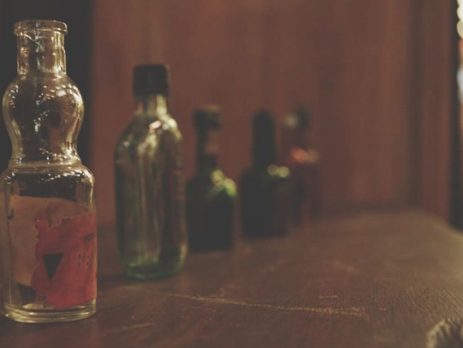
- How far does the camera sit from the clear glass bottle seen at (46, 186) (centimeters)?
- 42.0 cm
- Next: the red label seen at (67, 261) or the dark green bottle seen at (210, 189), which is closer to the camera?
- The red label
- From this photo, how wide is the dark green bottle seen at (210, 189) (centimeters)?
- 3.2 cm
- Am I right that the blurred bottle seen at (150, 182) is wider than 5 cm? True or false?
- False
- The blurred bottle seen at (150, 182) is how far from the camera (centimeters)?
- 51.0 cm
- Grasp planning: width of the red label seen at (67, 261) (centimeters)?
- 2.6 cm
